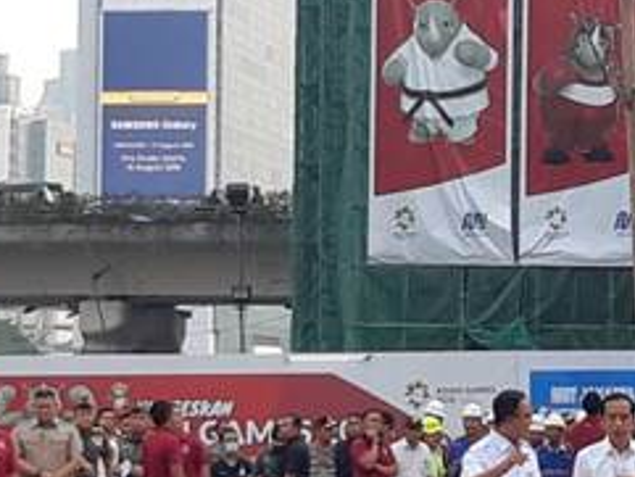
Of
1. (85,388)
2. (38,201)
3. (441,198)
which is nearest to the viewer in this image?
(85,388)

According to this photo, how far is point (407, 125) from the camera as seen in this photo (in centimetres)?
3449

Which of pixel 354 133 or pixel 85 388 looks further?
pixel 354 133

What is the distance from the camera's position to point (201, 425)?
27799mm

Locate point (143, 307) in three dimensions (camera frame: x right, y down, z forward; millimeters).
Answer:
(-3344, 1320, 48671)

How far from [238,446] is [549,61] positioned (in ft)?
32.9

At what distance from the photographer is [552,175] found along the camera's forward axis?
113ft

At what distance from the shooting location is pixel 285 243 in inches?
1829

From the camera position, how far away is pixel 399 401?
28.6m

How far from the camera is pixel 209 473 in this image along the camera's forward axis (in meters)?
24.0

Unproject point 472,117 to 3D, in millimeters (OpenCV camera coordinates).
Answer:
(2144, -1675, 34514)

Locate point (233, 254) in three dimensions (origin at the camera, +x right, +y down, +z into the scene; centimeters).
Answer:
(-155, 29, 4637)

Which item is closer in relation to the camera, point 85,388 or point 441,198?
point 85,388

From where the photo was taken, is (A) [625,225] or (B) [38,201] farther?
(B) [38,201]

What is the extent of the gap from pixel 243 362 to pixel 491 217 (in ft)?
22.9

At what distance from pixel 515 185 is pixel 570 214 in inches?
33.9

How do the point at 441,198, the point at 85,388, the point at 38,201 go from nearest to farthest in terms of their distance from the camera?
the point at 85,388 → the point at 441,198 → the point at 38,201

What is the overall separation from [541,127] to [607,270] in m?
2.82

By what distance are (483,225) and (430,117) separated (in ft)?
5.48

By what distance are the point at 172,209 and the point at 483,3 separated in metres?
13.0

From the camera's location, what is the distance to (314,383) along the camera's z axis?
28.4m

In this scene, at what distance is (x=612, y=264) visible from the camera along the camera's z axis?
34518 mm

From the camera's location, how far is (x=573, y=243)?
34.3 metres
